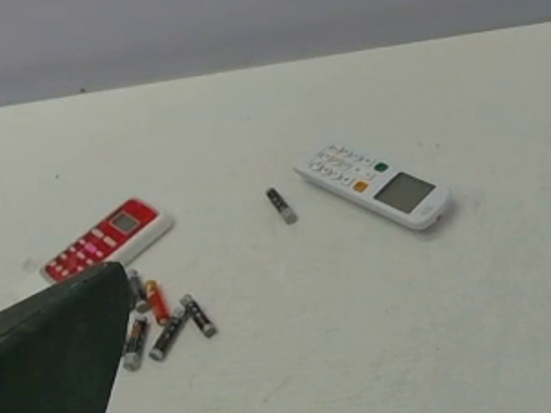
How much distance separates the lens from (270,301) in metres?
0.536

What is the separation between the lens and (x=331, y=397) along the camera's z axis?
1.527 feet

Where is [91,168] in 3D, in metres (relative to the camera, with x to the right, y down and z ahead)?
(-0.176, -0.037, 0.716)

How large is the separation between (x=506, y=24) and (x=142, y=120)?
395 mm

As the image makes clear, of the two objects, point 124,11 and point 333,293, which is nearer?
point 333,293

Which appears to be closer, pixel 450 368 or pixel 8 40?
pixel 450 368

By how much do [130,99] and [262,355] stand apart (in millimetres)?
390

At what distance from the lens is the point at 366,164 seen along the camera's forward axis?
58.4 cm

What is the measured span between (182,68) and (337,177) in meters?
0.319

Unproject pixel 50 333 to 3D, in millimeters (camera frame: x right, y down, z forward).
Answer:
(-35, 20, 116)

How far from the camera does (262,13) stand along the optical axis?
763mm

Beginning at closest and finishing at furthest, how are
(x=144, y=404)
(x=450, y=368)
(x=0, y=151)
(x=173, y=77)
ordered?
(x=450, y=368) → (x=144, y=404) → (x=0, y=151) → (x=173, y=77)

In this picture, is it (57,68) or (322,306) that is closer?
(322,306)

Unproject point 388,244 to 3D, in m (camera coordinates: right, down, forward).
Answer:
(0.087, 0.029, 0.544)

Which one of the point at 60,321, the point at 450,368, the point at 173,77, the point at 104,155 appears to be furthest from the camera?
the point at 173,77

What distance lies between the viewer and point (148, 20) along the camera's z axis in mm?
786

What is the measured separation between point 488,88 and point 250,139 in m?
0.228

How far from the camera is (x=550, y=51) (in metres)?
0.658

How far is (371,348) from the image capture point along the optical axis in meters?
0.483

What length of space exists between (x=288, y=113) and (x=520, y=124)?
0.730 feet

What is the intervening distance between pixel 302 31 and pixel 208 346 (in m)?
0.391

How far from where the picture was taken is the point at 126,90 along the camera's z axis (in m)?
0.804

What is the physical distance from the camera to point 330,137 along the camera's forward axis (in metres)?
0.655
